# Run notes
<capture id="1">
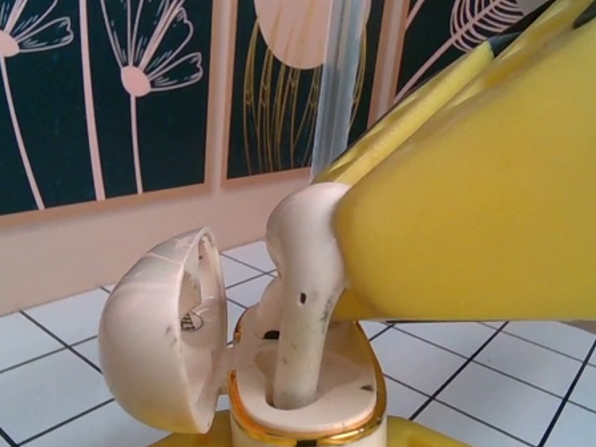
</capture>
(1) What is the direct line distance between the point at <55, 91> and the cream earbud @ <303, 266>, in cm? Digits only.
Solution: 55.8
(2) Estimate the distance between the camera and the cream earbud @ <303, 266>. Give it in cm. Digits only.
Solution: 6.5
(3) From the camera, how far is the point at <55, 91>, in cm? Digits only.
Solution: 54.4
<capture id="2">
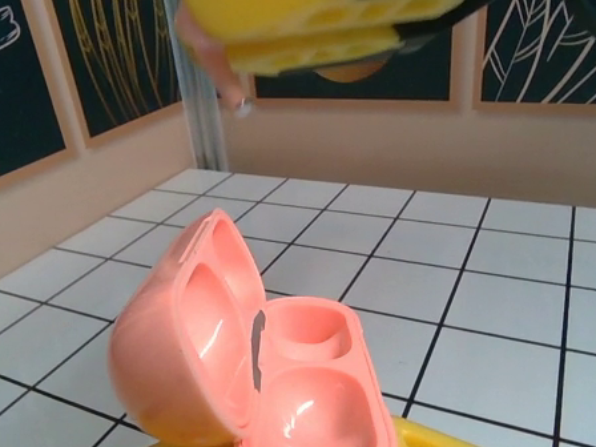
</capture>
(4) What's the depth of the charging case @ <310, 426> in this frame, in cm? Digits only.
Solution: 7.6
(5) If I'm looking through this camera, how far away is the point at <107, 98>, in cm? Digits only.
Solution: 74.5
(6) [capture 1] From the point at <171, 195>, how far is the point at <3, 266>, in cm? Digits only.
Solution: 22.8
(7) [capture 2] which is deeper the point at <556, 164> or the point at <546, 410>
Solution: point at <556, 164>
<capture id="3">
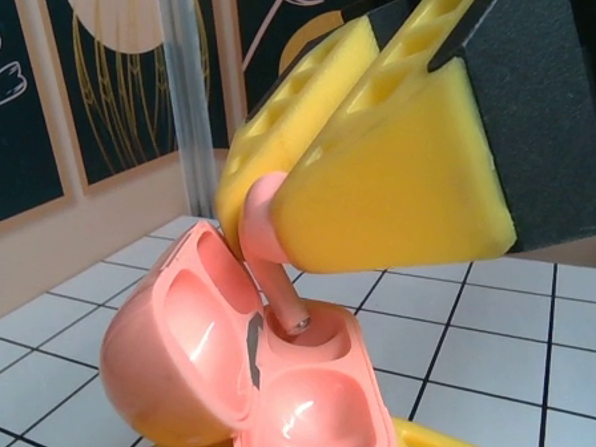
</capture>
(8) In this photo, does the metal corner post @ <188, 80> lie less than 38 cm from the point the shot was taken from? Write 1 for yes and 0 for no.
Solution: 0
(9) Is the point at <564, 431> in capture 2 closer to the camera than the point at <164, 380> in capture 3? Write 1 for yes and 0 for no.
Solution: 0
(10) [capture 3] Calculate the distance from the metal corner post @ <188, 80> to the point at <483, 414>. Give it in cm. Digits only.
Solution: 68.5
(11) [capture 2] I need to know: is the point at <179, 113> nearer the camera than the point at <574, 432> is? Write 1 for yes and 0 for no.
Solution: 0
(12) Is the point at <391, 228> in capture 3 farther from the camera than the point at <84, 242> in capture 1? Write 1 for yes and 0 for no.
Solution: 0
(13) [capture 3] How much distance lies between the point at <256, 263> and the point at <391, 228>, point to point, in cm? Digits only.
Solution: 2.8
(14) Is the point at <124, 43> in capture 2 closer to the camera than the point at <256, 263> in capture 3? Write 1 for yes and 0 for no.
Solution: 0
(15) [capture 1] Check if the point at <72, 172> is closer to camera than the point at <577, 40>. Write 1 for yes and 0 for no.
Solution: 0
